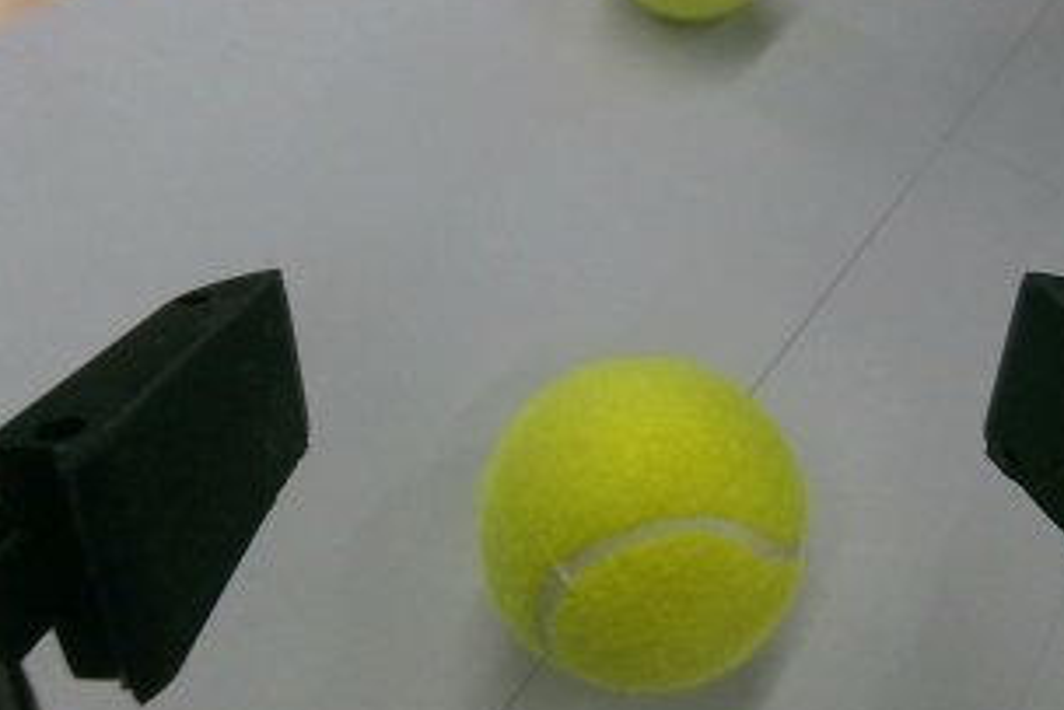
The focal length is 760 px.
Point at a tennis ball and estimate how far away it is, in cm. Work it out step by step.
Position in the image: (642, 491)
Opposite edges: (642, 361), (642, 690)
Apparent size = 690 - 361 = 329 px
Actual size ~ 6.0 cm
Distance = focal length * actual size / apparent size = 760 * 6.0 / 329 = 13.9 cm
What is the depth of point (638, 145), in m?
0.259
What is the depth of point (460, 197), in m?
0.243
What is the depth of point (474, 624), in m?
0.176
